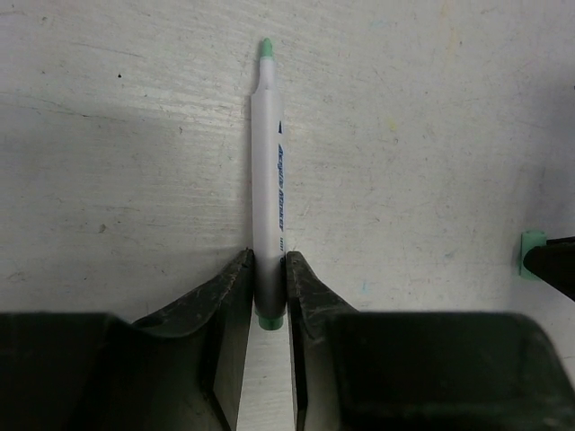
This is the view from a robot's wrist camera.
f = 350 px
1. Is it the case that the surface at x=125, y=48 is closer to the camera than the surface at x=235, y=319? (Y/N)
N
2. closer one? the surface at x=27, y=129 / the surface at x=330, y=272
surface at x=27, y=129
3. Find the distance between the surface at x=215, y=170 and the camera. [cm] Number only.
13.9
